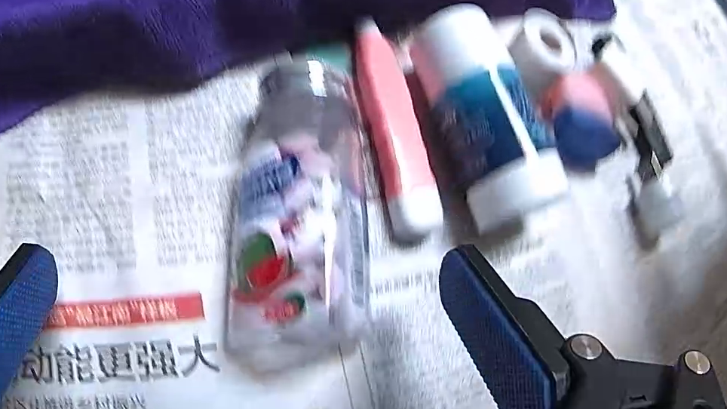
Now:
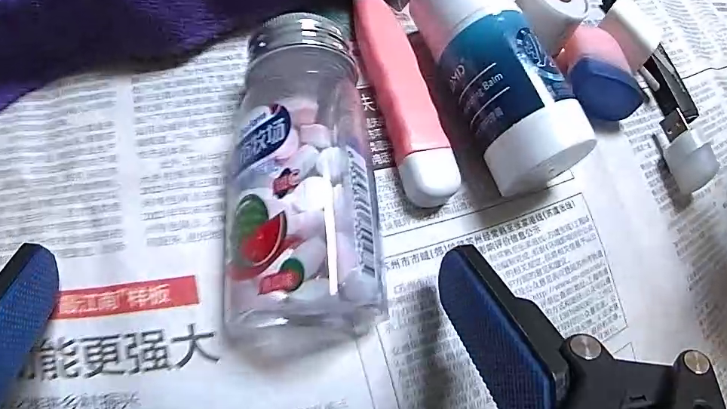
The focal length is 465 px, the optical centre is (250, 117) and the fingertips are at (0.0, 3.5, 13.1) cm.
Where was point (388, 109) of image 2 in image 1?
[381, 146]
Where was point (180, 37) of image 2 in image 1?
[192, 66]
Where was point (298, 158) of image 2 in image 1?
[299, 191]
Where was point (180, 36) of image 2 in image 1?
[192, 65]
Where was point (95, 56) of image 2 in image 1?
[109, 78]
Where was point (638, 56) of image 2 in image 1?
[621, 104]
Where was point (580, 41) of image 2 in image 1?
[566, 91]
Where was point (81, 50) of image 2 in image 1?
[97, 74]
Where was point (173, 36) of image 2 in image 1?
[185, 65]
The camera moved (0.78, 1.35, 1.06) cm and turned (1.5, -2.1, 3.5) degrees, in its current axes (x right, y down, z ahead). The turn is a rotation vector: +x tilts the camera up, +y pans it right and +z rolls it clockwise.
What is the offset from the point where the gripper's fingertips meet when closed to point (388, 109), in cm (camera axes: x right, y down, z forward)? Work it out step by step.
Same point in image 1: (381, 146)
Lens distortion: small
Without the rotation = (381, 146) rotated by (-1.5, 2.1, -3.5) degrees = (402, 150)
Shift in y = 150 − 109 = 41 px
Pixels from centre = 150 − 117 = 33 px
Depth = (focal length × move down − pixels from centre × move ahead) / shift = (465 × 1.35 − 33 × 1.06) / 41 = (627.75 − 34.98) / 41 = 592.77 / 41 = 14.5 cm
Right of the camera = (x − centre x) × depth / focal length = (388 − 250) × 14.5 / 465 = 4.3 cm
Down from the camera = (y − centre y) × depth / focal length = (109 − 117) × 14.5 / 465 = -0.2 cm
From the fingertips = (right, down, depth) − fingertips = (4.3, -0.2, 14.5) − (0.0, 3.5, 13.1) = (4.3, -3.7, 1.4) cm
Would closing now pinch that exact spot? no
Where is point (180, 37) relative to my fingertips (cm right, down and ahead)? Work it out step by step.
Same point in image 1: (192, 66)
Lens distortion: small
Without the rotation = (192, 66) rotated by (-1.5, 2.1, -3.5) degrees = (207, 82)
Shift in y = 82 − 37 = 45 px
Pixels from centre = 82 − 117 = -35 px
Depth = (focal length × move down − pixels from centre × move ahead) / shift = (465 × 1.35 − (-35) × 1.06) / 45 = (627.75 − (-37.1)) / 45 = 664.85 / 45 = 14.8 cm
Right of the camera = (x − centre x) × depth / focal length = (180 − 250) × 14.8 / 465 = -2.2 cm
Down from the camera = (y − centre y) × depth / focal length = (37 − 117) × 14.8 / 465 = -2.5 cm
From the fingertips = (right, down, depth) − fingertips = (-2.2, -2.5, 14.8) − (0.0, 3.5, 13.1) = (-2.2, -6.0, 1.7) cm
Would closing now pinch that exact spot? no
